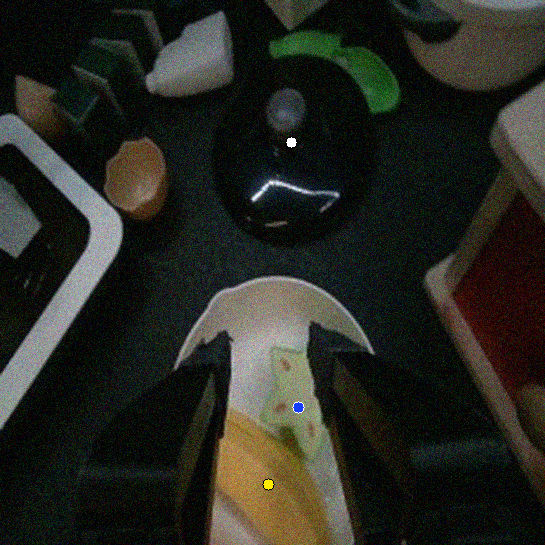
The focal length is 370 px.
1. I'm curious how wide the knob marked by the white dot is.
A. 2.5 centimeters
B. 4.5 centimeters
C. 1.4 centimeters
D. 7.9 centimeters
A
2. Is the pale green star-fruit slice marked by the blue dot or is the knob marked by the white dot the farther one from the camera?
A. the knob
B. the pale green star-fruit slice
A
